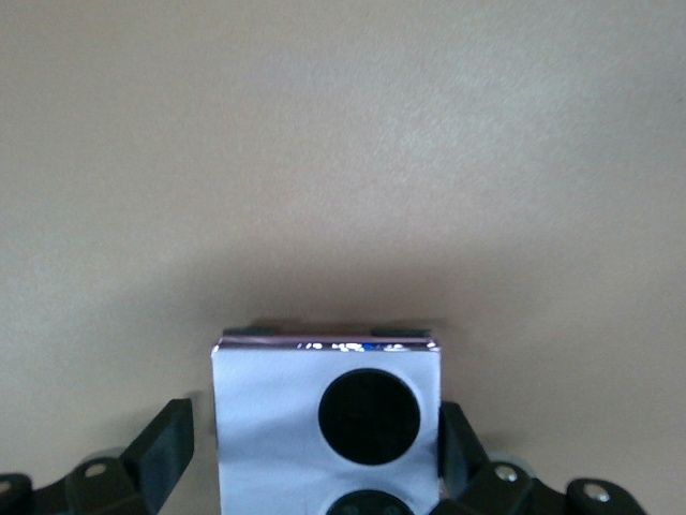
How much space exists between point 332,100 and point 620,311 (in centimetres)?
12.0

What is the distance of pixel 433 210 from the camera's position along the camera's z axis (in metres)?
0.140

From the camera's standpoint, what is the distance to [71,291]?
0.508 ft

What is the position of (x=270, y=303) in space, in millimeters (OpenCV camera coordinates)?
(-27, 16, 148)

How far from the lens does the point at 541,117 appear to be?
0.442ft

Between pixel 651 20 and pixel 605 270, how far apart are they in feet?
0.261

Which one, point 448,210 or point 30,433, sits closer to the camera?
point 448,210

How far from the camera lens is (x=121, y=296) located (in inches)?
6.04

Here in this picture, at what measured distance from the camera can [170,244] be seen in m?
0.150

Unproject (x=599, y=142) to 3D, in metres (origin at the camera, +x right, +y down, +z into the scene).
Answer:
(0.083, -0.038, 0.134)

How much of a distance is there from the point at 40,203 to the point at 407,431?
154mm

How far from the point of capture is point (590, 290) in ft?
0.453

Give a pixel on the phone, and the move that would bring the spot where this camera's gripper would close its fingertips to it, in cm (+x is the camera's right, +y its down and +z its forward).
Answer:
(269,430), offset (-1.4, -0.5, -3.1)

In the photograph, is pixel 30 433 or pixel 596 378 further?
pixel 30 433

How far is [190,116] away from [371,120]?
64 mm

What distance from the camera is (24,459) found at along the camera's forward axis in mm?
163

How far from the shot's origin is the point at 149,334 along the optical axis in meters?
0.154
